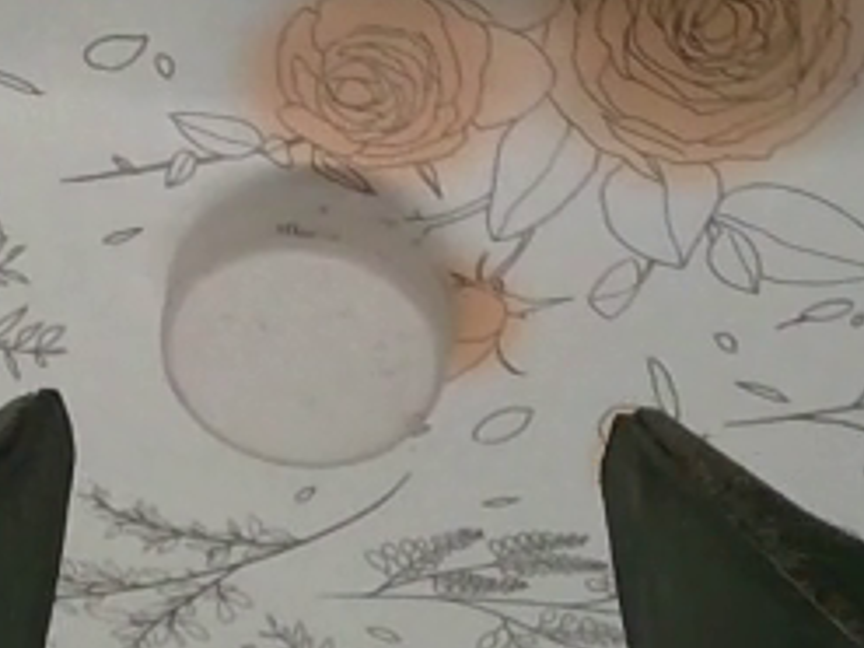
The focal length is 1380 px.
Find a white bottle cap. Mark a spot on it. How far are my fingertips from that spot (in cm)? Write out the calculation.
Where the fingertips would meet: at (330, 427), depth ≈ 14.9 cm
White bottle cap: at (313, 324), depth ≈ 18.1 cm
Ahead = object depth - fingertip depth = 18.1 - 14.9 = 3.2 cm
Right of the fingertips ≈ -0.3 cm
Down from the fingertips ≈ -1.0 cm
Distance = √(ahead² + right² + down²) = √(3.2² + (-0.3)² + (-1.0)²) = 3.4 cm
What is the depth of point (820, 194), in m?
0.18
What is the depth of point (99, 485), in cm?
21.8
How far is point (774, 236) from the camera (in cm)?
18.2
